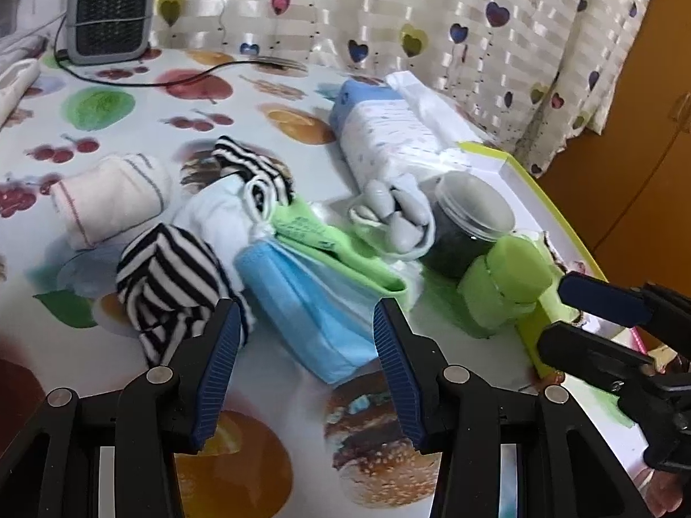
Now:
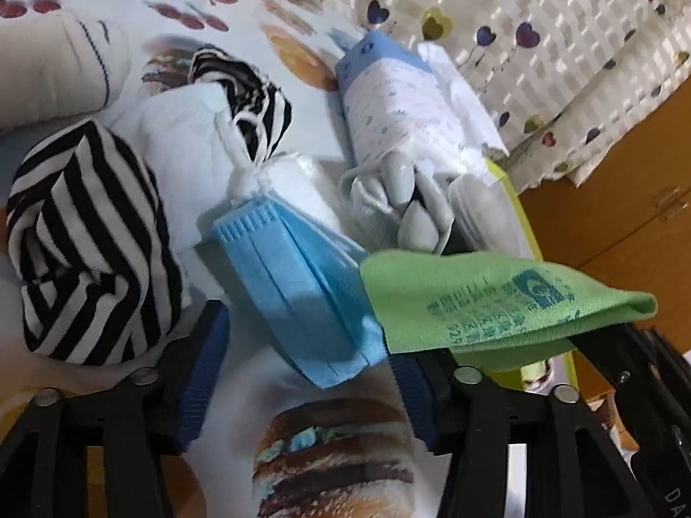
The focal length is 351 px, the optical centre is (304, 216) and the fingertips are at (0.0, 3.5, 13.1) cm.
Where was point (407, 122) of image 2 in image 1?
[386, 150]
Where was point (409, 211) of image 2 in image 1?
[392, 221]
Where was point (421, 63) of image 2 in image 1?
[391, 94]
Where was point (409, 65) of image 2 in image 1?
[381, 99]
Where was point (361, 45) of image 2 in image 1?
[340, 96]
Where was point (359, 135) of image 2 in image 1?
[358, 171]
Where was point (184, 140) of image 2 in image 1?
[222, 218]
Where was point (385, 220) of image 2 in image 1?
[377, 232]
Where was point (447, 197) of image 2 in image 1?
[432, 196]
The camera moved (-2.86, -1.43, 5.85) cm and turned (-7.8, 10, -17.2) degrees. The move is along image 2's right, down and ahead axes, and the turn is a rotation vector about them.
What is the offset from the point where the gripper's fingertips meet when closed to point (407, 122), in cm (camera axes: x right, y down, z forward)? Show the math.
Same point in image 1: (386, 150)
Lens distortion: small
With the camera's turn undone = (386, 150) rotated by (7.8, -10, 17.2) degrees = (348, 121)
Parallax in x = 348 - 407 = -59 px
Pixels from centre = 348 - 304 = 44 px
Depth = (focal length * move right - pixels from centre * move ahead) / parallax = (351 * (-2.86) - 44 * 5.85) / (-59) = (-1003.86 - 257.4) / (-59) = -1261.26 / (-59) = 21.4 cm
Right of the camera ≈ 6.6 cm
Down from the camera ≈ -6.1 cm
Offset = (right, down, depth) - fingertips = (6.6, -6.1, 21.4) - (0.0, 3.5, 13.1) = (6.6, -9.6, 8.3) cm
If I closed now, would that point be between the fingertips? no
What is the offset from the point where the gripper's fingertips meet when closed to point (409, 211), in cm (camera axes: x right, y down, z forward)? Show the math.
Same point in image 1: (392, 221)
Lens distortion: small
With the camera's turn undone = (392, 221) rotated by (7.8, -10, 17.2) degrees = (332, 190)
Parallax in x = 332 - 409 = -77 px
Pixels from centre = 332 - 304 = 28 px
Depth = (focal length * move right - pixels from centre * move ahead) / parallax = (351 * (-2.86) - 28 * 5.85) / (-77) = (-1003.86 - 163.8) / (-77) = -1167.66 / (-77) = 15.2 cm
Right of the camera = (x - centre x) * depth / focal length = (409 - 304) * 15.2 / 351 = 4.5 cm
Down from the camera = (y - centre y) * depth / focal length = (211 - 216) * 15.2 / 351 = -0.2 cm
Offset = (right, down, depth) - fingertips = (4.5, -0.2, 15.2) - (0.0, 3.5, 13.1) = (4.5, -3.7, 2.1) cm
If I closed now, would that point be between the fingertips? no
